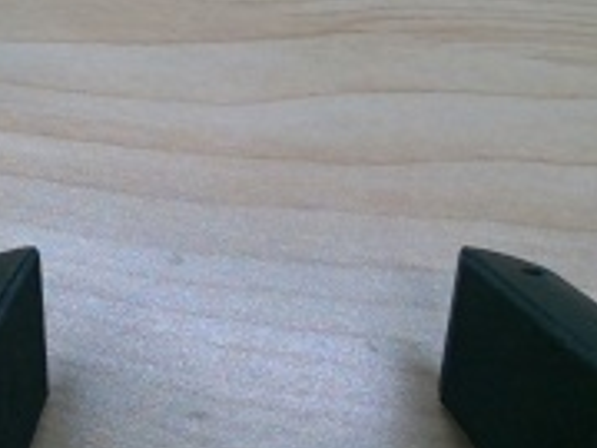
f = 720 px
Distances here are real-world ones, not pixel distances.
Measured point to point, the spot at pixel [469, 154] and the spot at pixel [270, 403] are fifty-eight millimetres apart.
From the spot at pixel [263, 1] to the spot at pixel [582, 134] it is sixty-five millimetres.
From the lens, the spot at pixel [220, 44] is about one hundred forty-two millimetres away.
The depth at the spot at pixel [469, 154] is one hundred thirty-three millimetres.
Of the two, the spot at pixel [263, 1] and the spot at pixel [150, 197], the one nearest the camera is the spot at pixel [150, 197].
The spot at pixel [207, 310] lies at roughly one hundred ten millimetres from the camera.
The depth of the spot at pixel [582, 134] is one hundred thirty-eight millimetres.
